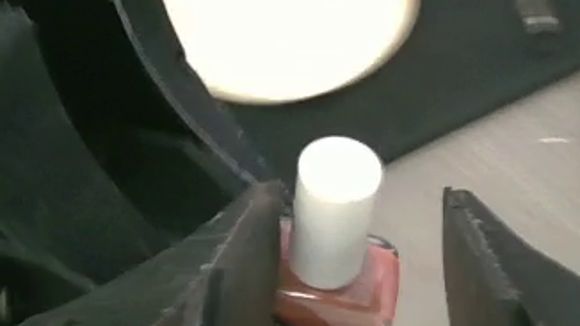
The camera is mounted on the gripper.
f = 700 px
> Is the white cap at pixel (x=340, y=170) farther than 0.054 m from the gripper's fingertips by straight-line distance?
A. No
B. Yes
A
> In the wrist camera image, which vertical direction is the white cap at pixel (x=340, y=170) from the small polish bottle? Choose down or up.
A. up
B. down
A
